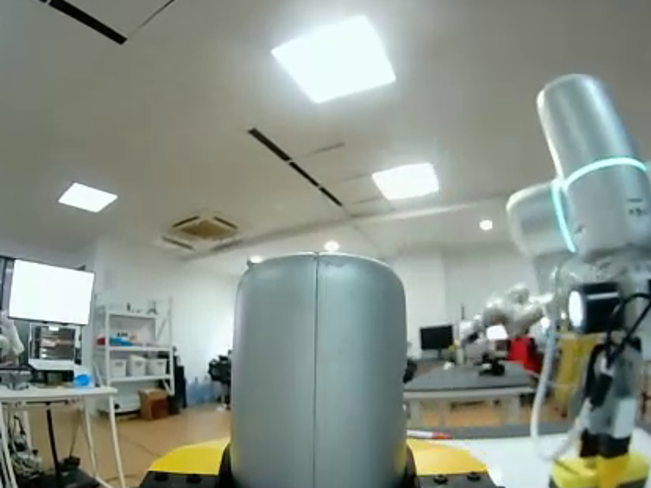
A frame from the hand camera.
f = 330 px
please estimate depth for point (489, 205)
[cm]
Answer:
388.9 centimeters
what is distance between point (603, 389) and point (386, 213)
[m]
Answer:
4.101 meters
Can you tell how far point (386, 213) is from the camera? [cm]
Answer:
421.1 centimeters
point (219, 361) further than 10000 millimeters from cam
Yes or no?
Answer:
no
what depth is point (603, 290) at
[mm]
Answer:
203 millimeters
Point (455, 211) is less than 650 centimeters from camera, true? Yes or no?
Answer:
yes
